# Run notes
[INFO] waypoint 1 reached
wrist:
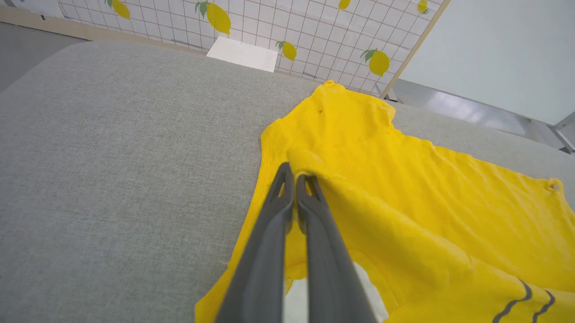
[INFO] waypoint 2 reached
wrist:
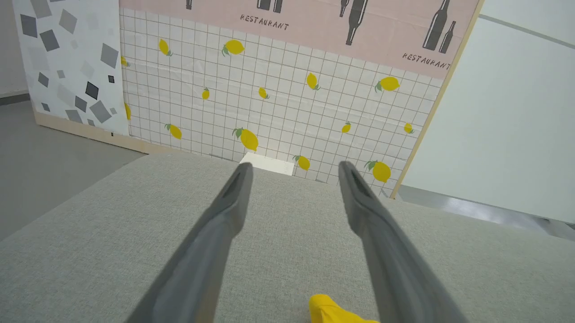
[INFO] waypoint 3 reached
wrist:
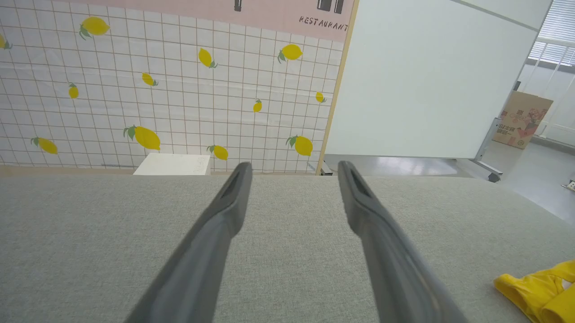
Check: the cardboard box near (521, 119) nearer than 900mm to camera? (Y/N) N
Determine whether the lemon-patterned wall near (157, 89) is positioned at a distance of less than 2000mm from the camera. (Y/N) Y
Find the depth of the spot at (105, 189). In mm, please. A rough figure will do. Approximately 303mm
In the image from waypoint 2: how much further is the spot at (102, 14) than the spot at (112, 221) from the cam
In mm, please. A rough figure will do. Approximately 560mm
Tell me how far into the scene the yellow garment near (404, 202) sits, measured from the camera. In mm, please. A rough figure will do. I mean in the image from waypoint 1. Approximately 236mm
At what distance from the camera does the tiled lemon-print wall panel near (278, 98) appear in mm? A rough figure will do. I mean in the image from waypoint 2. Approximately 886mm
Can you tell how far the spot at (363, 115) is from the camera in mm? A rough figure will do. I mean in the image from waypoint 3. Approximately 1129mm
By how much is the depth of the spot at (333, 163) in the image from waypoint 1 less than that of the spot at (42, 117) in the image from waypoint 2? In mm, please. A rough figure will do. 838mm
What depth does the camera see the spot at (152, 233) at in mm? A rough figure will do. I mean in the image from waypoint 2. Approximately 261mm
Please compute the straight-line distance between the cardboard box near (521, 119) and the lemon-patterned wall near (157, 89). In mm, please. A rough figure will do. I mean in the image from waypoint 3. Approximately 2846mm
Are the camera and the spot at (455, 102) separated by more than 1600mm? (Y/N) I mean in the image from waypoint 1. N
